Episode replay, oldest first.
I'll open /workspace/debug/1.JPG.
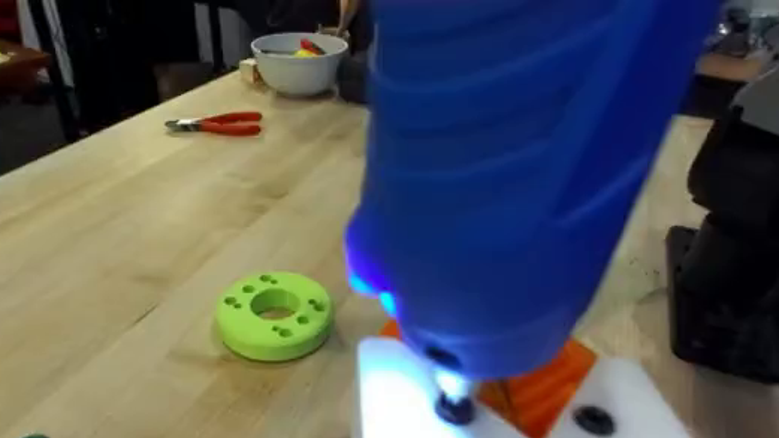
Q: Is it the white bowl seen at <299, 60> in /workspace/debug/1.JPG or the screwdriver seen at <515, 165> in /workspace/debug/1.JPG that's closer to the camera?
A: the screwdriver
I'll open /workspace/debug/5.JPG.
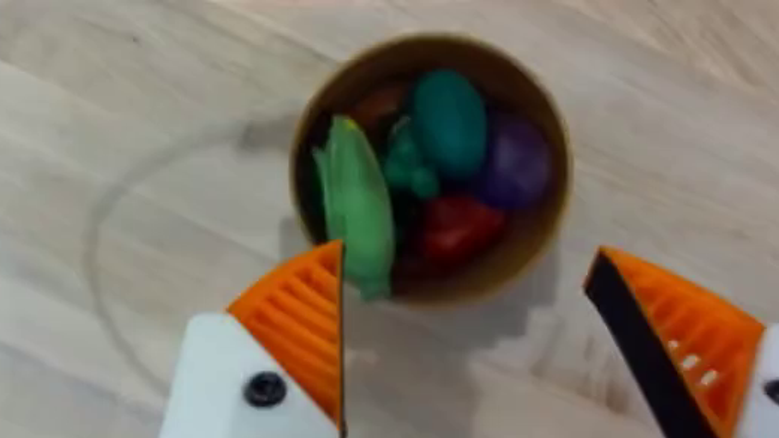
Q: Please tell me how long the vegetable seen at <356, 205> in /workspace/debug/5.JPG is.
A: 0.104m
